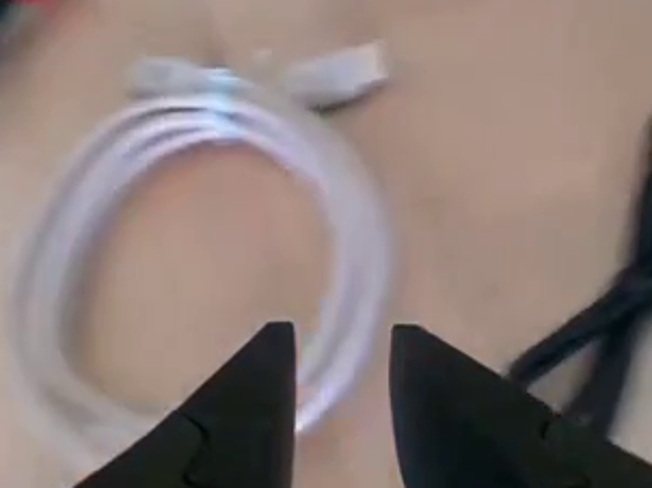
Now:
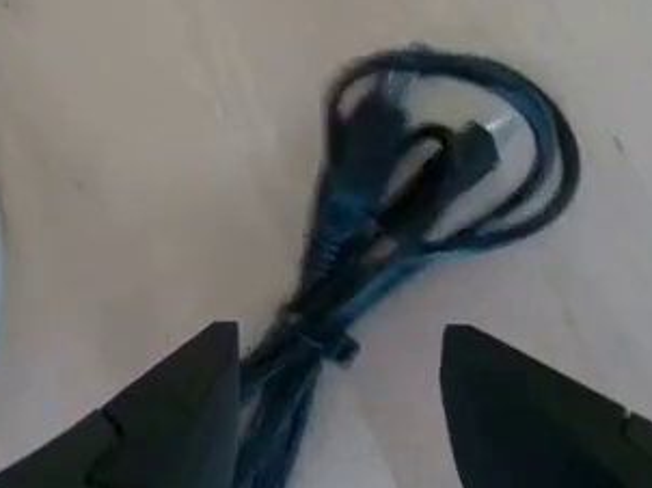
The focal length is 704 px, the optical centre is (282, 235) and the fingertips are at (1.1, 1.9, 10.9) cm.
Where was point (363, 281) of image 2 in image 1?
out of view
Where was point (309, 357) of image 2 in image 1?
[633, 311]
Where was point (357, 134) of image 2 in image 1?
out of view
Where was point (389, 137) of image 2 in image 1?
out of view
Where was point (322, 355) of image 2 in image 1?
[645, 309]
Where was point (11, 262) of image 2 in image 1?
[402, 254]
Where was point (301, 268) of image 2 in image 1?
[625, 250]
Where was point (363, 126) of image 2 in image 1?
out of view
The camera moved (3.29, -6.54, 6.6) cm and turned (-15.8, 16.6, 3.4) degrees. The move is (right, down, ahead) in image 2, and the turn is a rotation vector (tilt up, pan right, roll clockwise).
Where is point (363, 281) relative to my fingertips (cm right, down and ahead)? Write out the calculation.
In image 1: out of view, so can't triangulate
Depth ≈ 14.3 cm
Right of the camera = (x - centre x) * depth / focal length = (363 - 282) * 14.3 / 704 = 1.6 cm
Down from the camera = (y - centre y) * depth / focal length = (281 - 235) * 14.3 / 704 = 0.9 cm
From the fingertips = (right, down, depth) - fingertips = (1.6, 0.9, 14.3) - (1.1, 1.9, 10.9) = (0.5, -1.0, 3.4) cm
Is that point where the fingertips would close? no
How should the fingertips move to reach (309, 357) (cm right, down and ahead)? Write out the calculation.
In image 1: (633, 311)
Lens distortion: small
Corrected for the turn = (633, 311) rotated by (15.8, -16.6, -3.4) degrees = (404, 103)
Disparity in y = 103 - 357 = -254 px
Pixels from centre = 103 - 235 = -132 px
Depth = (focal length * move down - pixels from centre * move ahead) / disparity = (704 * (-6.54) - (-132) * 6.6) / (-254) = (-4604.16 - (-871.2)) / (-254) = -3732.96 / (-254) = 14.7 cm
Right of the camera = (x - centre x) * depth / focal length = (309 - 282) * 14.7 / 704 = 0.6 cm
Down from the camera = (y - centre y) * depth / focal length = (357 - 235) * 14.7 / 704 = 2.5 cm
From the fingertips = (right, down, depth) - fingertips = (0.6, 2.5, 14.7) - (1.1, 1.9, 10.9) = (-0.5, 0.6, 3.8) cm
Is that point where the fingertips would close? no
